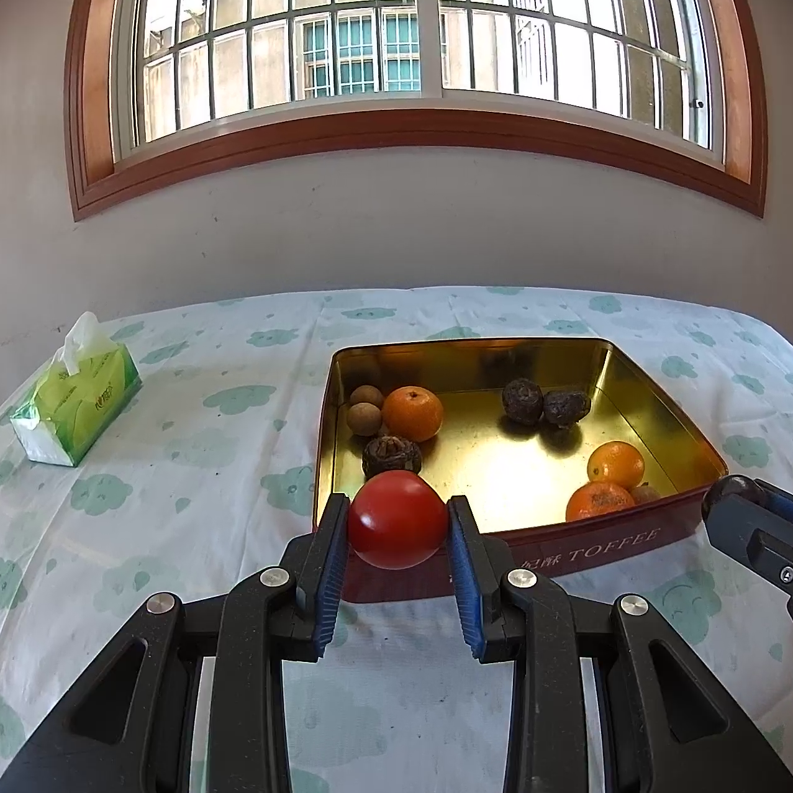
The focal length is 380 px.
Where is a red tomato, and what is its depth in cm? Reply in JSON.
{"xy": [397, 528], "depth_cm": 10.5}
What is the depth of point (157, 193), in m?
0.546
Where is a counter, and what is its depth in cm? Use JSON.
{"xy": [195, 482], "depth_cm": 24.5}
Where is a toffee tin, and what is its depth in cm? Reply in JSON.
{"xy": [599, 548], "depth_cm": 16.7}
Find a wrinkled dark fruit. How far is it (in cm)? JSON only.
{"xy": [390, 455], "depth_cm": 23.3}
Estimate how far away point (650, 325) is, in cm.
45.1
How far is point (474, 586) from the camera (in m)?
0.079
